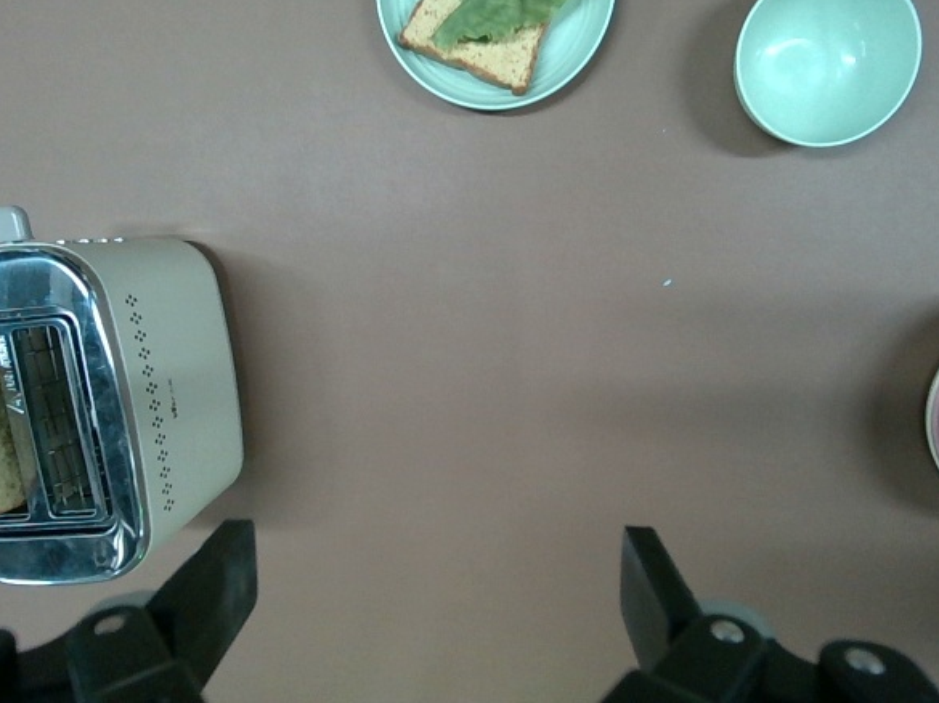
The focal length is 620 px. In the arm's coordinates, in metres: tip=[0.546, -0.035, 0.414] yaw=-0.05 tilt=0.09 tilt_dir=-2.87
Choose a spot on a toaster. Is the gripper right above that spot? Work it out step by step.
Toaster: at (105, 400)
Where the gripper would land: (506, 339)
Error right in the picture ≈ -0.273 m
Error up in the picture ≈ -0.017 m
Picture right, in the arm's axes = (cos(yaw), sin(yaw)) = (cos(-0.05), sin(-0.05)) = (0.999, -0.050)
Picture up, in the arm's axes = (-sin(yaw), cos(yaw)) = (0.050, 0.999)
Move = error right · picture right + error up · picture up = -0.273 · (0.999, -0.050) + (-0.017) · (0.050, 0.999) = (-0.274, -0.003) m
New position = tip + move = (0.546, -0.035) + (-0.274, -0.003) = (0.272, -0.038) m
Distance to move = √((-0.274)² + (-0.003)²) = 0.274 m
Lined up (within 0.02 m)? 0.274 ≥ 0.02, so no
